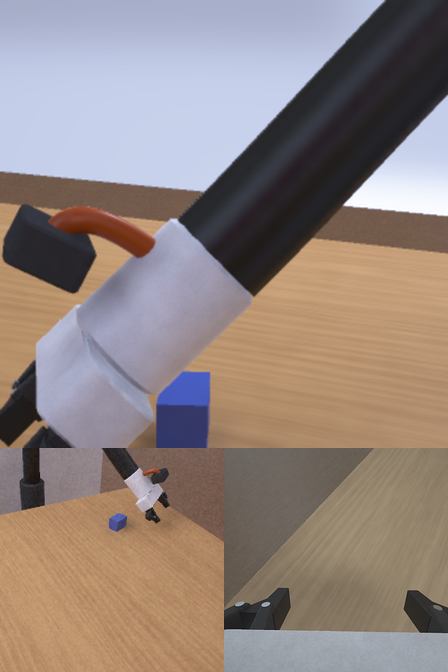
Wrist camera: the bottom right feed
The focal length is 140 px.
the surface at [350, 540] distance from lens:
0.185m
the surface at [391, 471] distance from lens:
0.251m
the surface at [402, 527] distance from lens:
0.188m
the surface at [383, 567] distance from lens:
0.163m
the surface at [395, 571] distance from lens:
0.159m
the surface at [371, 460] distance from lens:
0.272m
